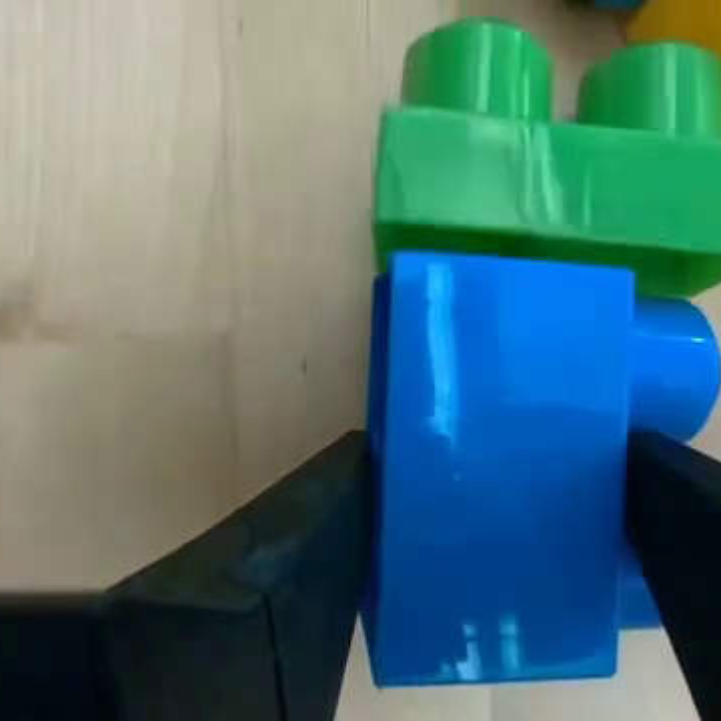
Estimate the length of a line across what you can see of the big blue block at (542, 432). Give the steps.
True size: about 6.0 cm
Edge pixels: (538, 679), (546, 262)
Apparent size = sqrt((546 - 538)^2 + (679 - 262)^2) = 417 px
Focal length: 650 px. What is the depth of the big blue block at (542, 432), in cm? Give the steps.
Distance from the camera = focal length * true size / apparent size = 650 * 6.0 / 417 = 9.4 cm
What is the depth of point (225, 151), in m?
0.125
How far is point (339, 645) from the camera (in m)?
0.086
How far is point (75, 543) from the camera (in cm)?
12.3
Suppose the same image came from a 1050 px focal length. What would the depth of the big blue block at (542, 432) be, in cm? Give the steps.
Distance from the camera = focal length * true size / apparent size = 1050 * 6.0 / 417 = 15.1 cm
